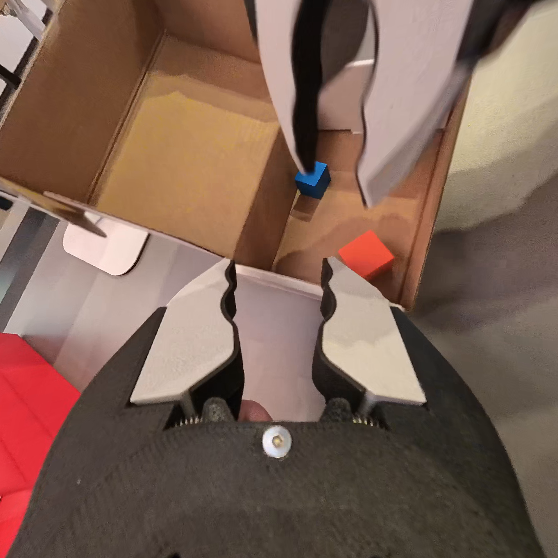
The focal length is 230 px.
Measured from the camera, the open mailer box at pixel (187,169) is 6.3 inches away.
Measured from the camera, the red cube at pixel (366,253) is 6.0 inches away.
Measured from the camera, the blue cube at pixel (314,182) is 7.2 inches away.
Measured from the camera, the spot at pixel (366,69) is 6.0 inches away.
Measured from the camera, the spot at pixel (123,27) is 5.7 inches away.
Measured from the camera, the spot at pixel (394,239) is 6.8 inches away.
